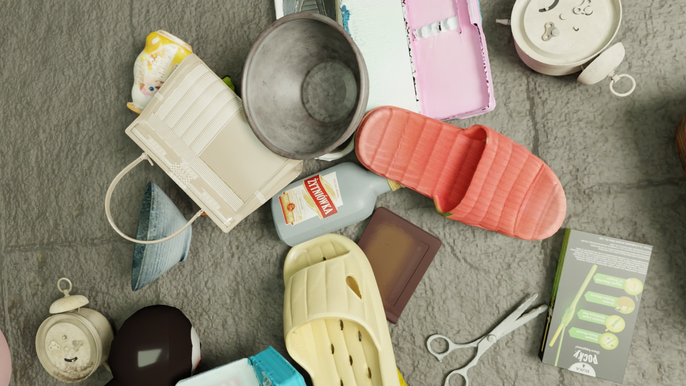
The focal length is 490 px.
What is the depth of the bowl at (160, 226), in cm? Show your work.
Endpoints: (152, 181), (135, 290)
True size ≈ 13.9 cm
Size in pixels = √((152 − 135)² + (290 − 181)²) = 110 px
Distance = focal length × true size / size in pixels = 490 × 13.9 / 110 = 61.9 cm
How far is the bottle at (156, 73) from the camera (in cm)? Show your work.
Endpoints: (183, 41), (127, 107)
True size ≈ 11.2 cm
Size in pixels = √((183 − 127)² + (107 − 41)²) = 87 px
Distance = focal length × true size / size in pixels = 490 × 11.2 / 87 = 63.1 cm
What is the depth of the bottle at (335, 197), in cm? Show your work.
Endpoints: (278, 236), (403, 186)
True size ≈ 15.9 cm
Size in pixels = √((403 − 278)² + (236 − 186)²) = 135 px
Distance = focal length × true size / size in pixels = 490 × 15.9 / 135 = 57.7 cm
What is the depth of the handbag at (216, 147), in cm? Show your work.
Endpoints: (240, 100), (113, 228)
True size ≈ 20.4 cm
Size in pixels = √((240 − 113)² + (228 − 100)²) = 180 px
Distance = focal length × true size / size in pixels = 490 × 20.4 / 180 = 55.5 cm
